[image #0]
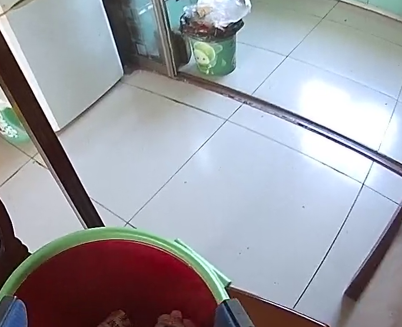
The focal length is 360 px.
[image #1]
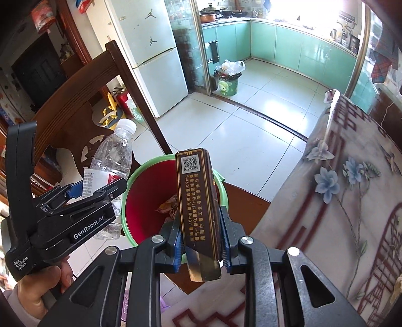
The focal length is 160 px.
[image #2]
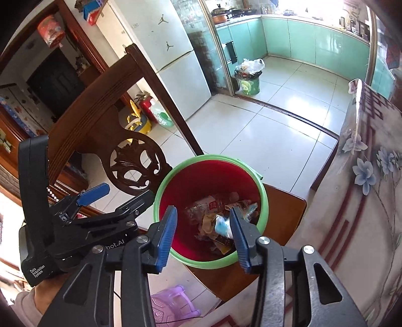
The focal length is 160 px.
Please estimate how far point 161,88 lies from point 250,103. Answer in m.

1.25 metres

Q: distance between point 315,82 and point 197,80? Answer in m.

1.41 metres

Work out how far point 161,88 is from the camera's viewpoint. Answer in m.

0.35 metres

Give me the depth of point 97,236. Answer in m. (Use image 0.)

0.35 metres

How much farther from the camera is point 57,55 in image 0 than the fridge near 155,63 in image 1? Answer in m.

0.27 metres

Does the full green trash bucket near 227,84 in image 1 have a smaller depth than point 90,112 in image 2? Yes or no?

no

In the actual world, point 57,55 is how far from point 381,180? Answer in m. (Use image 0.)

1.31 metres

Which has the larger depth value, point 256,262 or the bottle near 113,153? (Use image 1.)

the bottle near 113,153

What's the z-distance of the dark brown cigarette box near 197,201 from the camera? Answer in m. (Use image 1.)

0.09 metres

